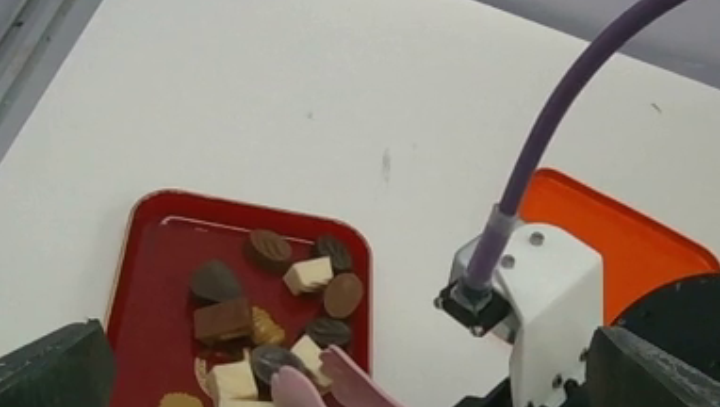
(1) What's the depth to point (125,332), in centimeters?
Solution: approx. 50.7 cm
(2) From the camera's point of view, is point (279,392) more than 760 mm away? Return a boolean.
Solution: false
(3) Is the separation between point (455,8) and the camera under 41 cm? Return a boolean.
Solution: false
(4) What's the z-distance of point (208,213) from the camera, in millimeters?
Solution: approx. 577 mm
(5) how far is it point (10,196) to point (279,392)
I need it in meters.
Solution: approx. 0.232 m
